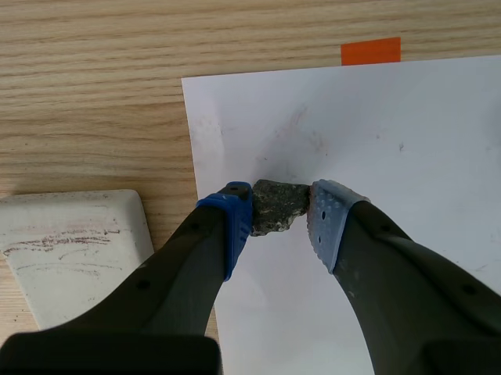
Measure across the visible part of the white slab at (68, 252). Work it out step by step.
True span ≈ 6.3 cm
Opposite edges: (9, 267), (149, 232)
Span in pixels = sqrt((149 - 9)^2 + (267 - 232)^2) = 144 px
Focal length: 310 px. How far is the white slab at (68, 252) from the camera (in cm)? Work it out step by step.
Depth = focal length * true span / span in pixels = 310 * 6.3 / 144 = 13.6 cm
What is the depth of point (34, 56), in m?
0.112
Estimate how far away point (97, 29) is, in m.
0.107
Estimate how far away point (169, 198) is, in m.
0.131
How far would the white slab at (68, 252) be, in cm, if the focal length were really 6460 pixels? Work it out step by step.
Depth = focal length * true span / span in pixels = 6460 * 6.3 / 144 = 282.6 cm
